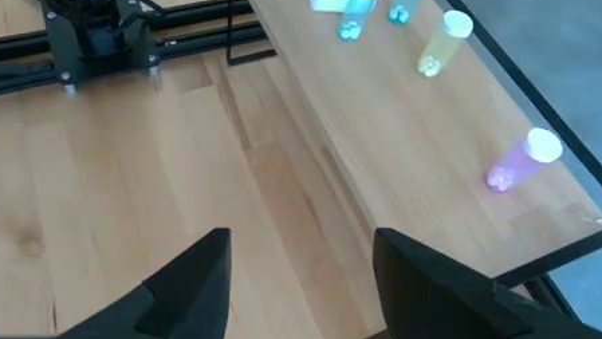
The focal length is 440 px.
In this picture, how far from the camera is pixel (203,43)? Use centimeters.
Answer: approx. 58 centimeters
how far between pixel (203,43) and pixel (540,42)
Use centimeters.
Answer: approx. 211 centimeters
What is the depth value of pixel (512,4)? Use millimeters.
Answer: approx. 2296 millimeters
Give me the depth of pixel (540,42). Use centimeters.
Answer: approx. 218 centimeters
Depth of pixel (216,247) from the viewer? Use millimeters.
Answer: approx. 89 millimeters
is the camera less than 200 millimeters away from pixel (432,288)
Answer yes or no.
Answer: yes
